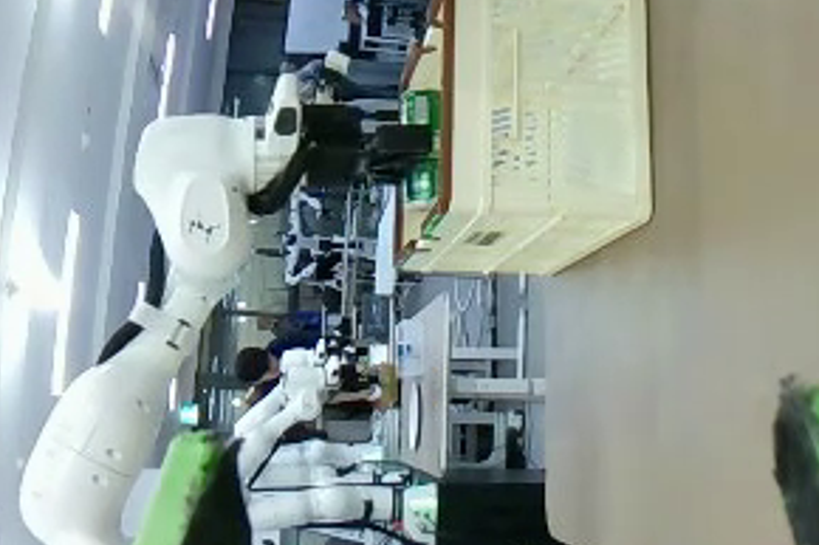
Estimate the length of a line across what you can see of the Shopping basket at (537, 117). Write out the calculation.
True size ≈ 19.5 cm
Edge pixels: (451, 118), (650, 139)
Size in the image = √((650 - 451)² + (139 - 118)²) = 200 px
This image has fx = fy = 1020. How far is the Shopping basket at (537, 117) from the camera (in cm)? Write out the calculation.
Distance from the camera = focal length · true size / size in the image = 1020 · 19.5 / 200 = 99.5 cm
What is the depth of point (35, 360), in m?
4.146
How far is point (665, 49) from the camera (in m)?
0.969
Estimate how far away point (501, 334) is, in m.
5.307
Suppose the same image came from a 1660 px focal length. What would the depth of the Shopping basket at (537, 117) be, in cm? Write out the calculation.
Distance from the camera = focal length · true size / size in the image = 1660 · 19.5 / 200 = 161.8 cm
